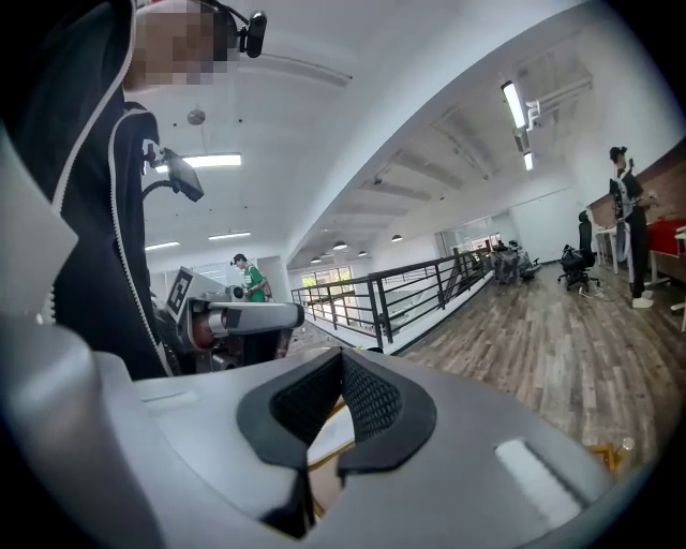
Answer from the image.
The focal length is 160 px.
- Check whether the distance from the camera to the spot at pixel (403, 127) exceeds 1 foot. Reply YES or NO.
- YES
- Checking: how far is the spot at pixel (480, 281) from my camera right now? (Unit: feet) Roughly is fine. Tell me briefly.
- I'd estimate 12 feet.
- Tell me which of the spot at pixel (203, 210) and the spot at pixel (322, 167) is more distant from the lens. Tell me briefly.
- The spot at pixel (203, 210), I'd say.
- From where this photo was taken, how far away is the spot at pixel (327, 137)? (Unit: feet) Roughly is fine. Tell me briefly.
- Estimated at 7 feet.
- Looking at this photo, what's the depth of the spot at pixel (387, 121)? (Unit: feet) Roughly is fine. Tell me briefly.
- Its depth is about 4 feet.
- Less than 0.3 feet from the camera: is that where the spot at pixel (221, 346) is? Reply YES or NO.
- NO
